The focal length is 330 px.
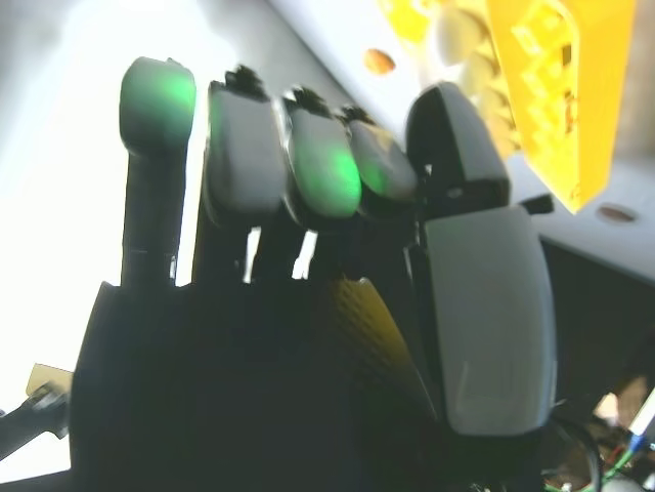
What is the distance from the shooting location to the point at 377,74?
0.448 meters

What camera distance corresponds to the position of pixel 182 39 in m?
0.424

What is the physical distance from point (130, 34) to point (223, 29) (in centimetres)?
12.0

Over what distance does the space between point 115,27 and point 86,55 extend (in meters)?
0.051

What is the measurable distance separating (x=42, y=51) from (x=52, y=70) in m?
0.021

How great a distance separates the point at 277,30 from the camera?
1.574 ft

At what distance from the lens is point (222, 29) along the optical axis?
1.451ft

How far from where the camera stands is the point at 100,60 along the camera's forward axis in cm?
39.7

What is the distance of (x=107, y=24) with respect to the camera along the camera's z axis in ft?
1.273

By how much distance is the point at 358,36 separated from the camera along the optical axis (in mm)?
399

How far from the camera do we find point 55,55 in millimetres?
381

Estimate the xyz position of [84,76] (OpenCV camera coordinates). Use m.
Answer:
(-0.315, -0.229, 0.397)

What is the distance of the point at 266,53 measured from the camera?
0.480 metres

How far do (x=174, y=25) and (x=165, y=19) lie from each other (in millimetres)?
12

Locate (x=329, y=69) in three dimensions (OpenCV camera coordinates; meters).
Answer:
(-0.003, -0.314, 0.539)

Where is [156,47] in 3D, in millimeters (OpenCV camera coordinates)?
(-230, -274, 414)
